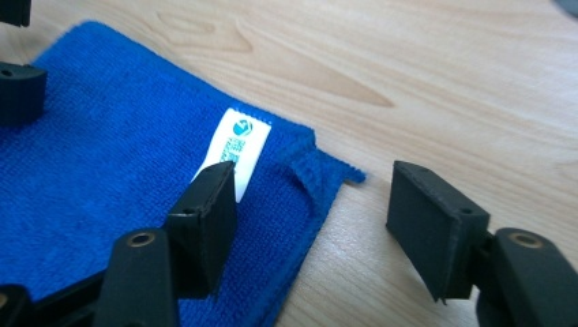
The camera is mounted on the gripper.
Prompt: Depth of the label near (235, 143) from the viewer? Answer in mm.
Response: Around 99 millimetres.

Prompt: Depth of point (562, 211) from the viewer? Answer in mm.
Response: Around 104 millimetres.

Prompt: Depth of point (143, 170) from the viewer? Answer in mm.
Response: Around 101 millimetres.

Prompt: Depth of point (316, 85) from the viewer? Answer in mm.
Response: Around 134 millimetres.

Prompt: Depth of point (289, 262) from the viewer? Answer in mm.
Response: Around 87 millimetres.

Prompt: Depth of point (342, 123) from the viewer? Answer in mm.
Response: Around 125 millimetres.

